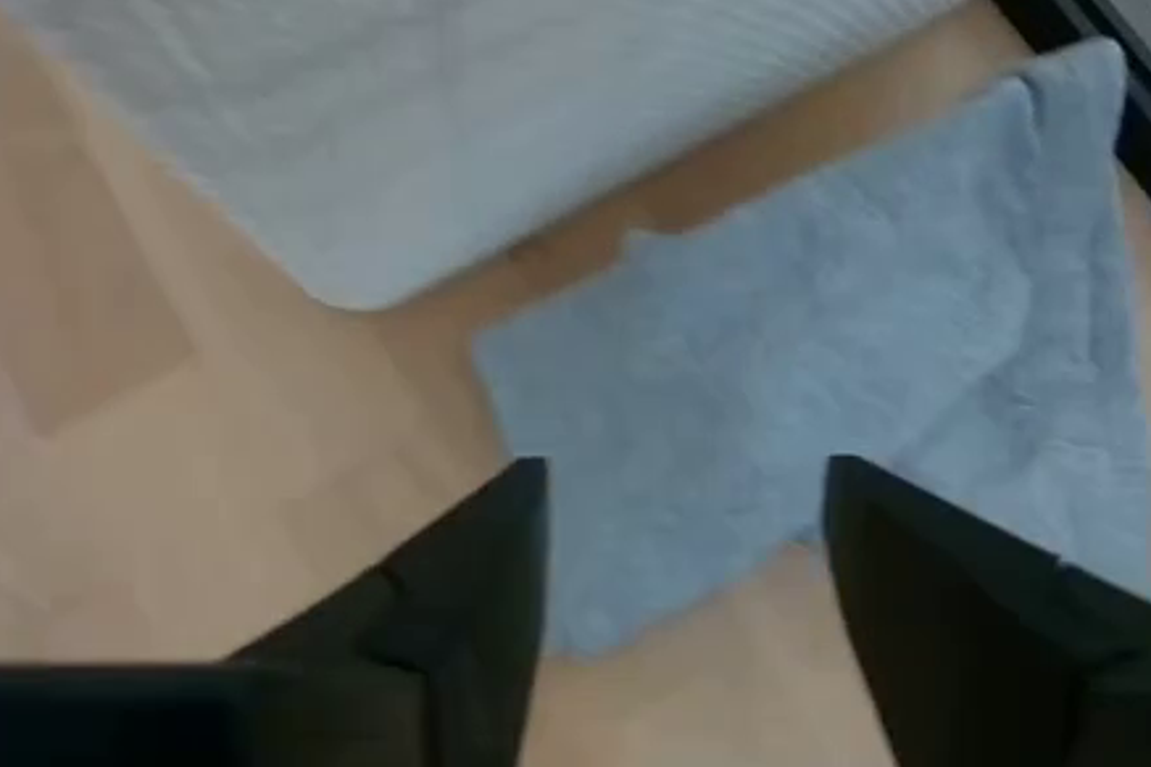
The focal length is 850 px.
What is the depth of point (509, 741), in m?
0.083
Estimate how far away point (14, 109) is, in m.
0.268
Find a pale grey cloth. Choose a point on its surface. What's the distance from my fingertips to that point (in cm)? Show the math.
Where the fingertips would meet: pixel (684, 491), depth ≈ 10.9 cm
Pale grey cloth: pixel (881, 317), depth ≈ 25.2 cm
Ahead = object depth − fingertip depth = 25.2 − 10.9 = 14.3 cm
Right of the fingertips ≈ 7.2 cm
Down from the fingertips ≈ -2.7 cm
Straight-line distance = √(ahead² + right² + down²) = √(14.3² + 7.2² + (-2.7)²) = 16.2 cm
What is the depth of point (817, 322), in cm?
24.8
